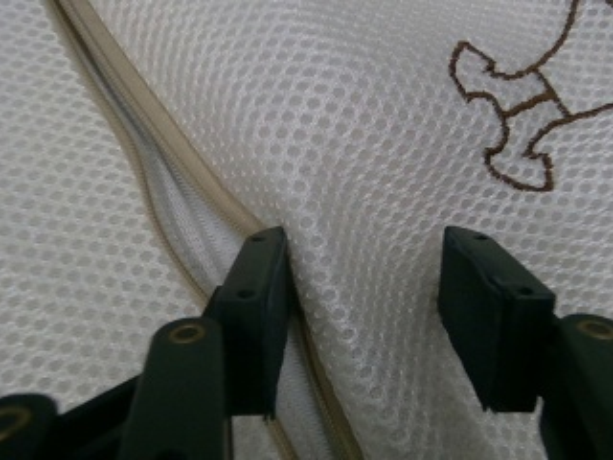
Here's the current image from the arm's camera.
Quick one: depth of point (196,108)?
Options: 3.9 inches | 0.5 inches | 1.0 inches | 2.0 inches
3.9 inches
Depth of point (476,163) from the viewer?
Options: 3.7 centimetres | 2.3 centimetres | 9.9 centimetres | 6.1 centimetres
9.9 centimetres
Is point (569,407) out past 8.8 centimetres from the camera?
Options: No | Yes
No
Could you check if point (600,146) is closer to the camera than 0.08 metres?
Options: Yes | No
No
